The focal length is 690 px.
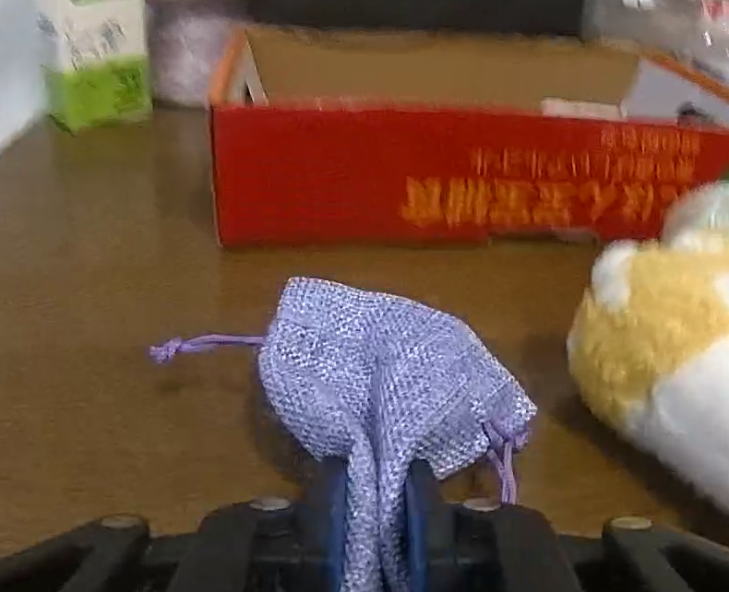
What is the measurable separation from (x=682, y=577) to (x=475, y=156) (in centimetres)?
24.8

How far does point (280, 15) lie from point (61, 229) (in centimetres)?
27.6

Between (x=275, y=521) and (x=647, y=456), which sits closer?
(x=275, y=521)

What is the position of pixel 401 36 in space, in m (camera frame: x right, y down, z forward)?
(0.027, -0.195, 0.492)

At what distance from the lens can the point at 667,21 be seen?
1.754ft

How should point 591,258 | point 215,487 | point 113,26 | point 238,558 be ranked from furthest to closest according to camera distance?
point 113,26 > point 591,258 > point 215,487 > point 238,558

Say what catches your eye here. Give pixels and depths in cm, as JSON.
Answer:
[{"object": "open red cardboard box", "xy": [499, 171], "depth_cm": 31.2}, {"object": "brown table", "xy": [10, 355], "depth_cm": 24.4}, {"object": "purple drawstring pouch", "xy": [380, 378], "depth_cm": 17.5}]

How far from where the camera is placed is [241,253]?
0.322 meters

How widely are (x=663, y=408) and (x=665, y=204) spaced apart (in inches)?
7.28

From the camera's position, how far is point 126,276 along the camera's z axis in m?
0.301

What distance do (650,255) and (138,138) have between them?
1.265 feet

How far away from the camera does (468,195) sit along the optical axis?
1.041 ft

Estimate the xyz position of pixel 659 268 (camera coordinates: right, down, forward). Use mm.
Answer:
(89, -8, 196)

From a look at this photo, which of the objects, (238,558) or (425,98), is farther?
(425,98)

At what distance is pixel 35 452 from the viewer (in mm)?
201

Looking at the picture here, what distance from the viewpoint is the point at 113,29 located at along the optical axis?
47.5cm

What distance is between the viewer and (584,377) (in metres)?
0.206

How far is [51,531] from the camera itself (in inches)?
6.85
